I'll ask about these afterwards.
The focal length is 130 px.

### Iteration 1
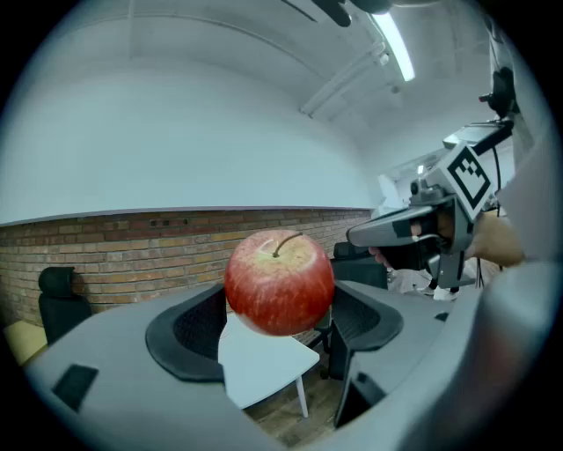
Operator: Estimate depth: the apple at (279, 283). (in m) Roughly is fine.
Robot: 0.06

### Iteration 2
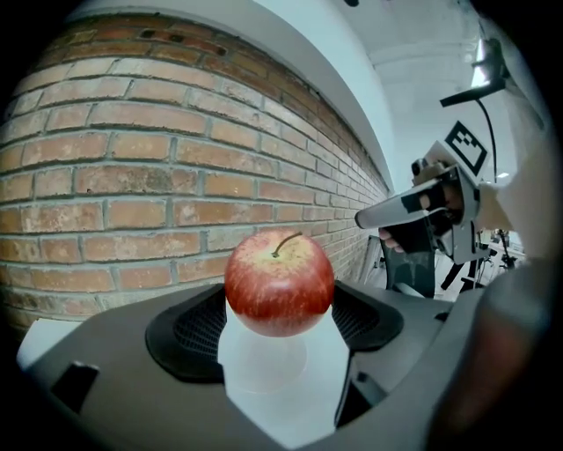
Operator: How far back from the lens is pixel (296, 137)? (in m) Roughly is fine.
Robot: 0.36
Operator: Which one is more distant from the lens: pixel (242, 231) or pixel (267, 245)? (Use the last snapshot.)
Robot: pixel (242, 231)
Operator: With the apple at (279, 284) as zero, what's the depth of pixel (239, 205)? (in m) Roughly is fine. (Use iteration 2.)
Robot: 0.22
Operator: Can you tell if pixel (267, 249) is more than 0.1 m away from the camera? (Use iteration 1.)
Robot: no
